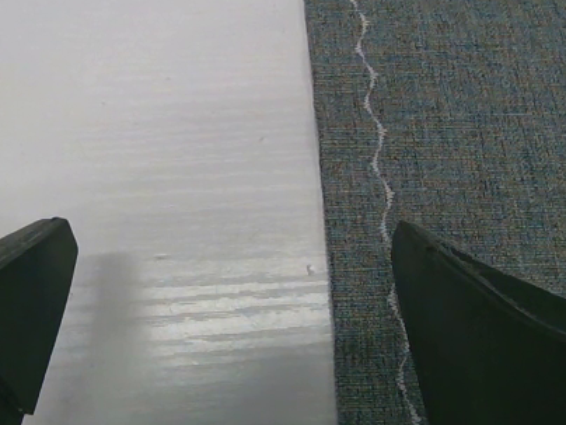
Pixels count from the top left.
Checking: how far is the glossy white dinner table seen at (143, 37) from pixel (310, 28)?
Answer:
6.3 centimeters
